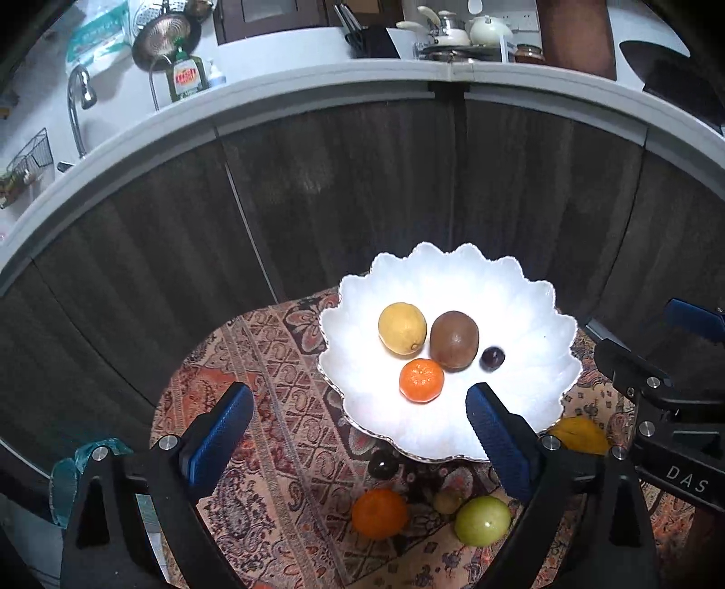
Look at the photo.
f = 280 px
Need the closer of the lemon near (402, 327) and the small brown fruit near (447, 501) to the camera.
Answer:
the small brown fruit
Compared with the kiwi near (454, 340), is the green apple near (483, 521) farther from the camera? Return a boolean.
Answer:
false
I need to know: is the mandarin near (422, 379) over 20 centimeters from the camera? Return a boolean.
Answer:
true
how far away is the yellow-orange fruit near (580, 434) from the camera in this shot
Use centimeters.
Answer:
approximately 18.5 centimeters
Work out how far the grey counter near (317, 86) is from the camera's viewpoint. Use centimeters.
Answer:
approximately 32.1 centimeters
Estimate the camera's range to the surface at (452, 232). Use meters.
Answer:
approximately 0.646 meters
